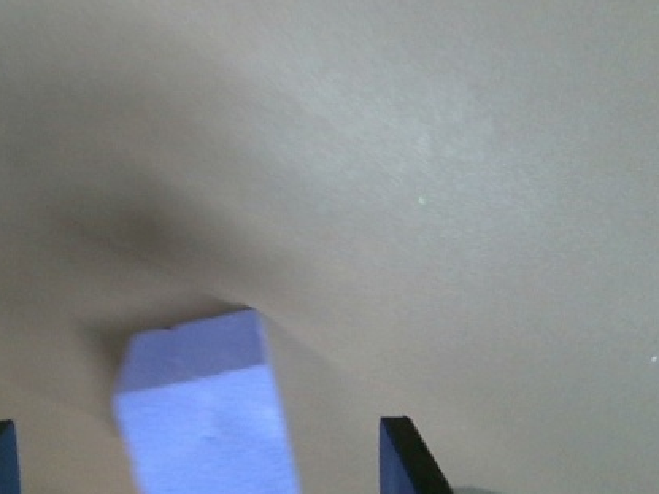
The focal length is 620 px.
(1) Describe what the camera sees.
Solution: A bluish-purple block sits on a plain grey-brown surface, near the bottom of the view. Dark parts that look like the gripper's fingers show at the bottom right and at the lower left edge. The rest of the surface is mostly bare, with a few tiny specks and some soft shadows.
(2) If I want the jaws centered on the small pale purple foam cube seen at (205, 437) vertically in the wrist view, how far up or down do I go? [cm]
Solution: down 3.7 centimetres
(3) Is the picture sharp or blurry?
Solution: Somewhat blurry, with soft edges.
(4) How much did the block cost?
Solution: The photo doesn't show what the block cost, so I can't tell.
